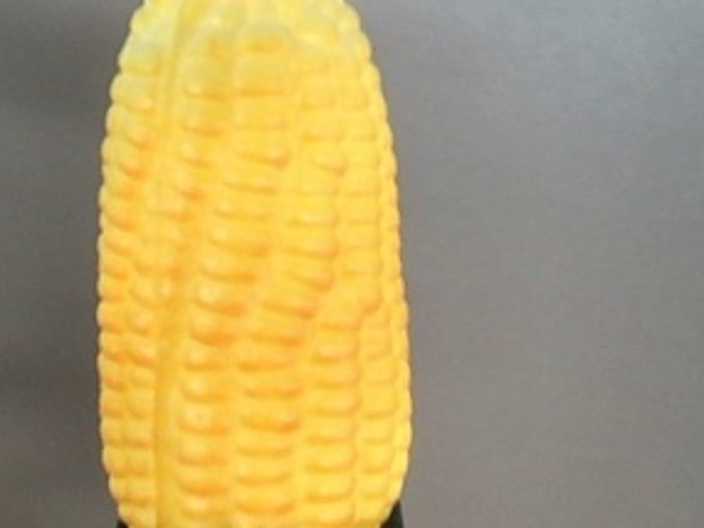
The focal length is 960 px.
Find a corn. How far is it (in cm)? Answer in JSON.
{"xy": [253, 317], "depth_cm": 11.5}
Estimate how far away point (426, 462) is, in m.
0.326
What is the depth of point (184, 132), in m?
0.114
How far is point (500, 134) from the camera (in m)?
0.303
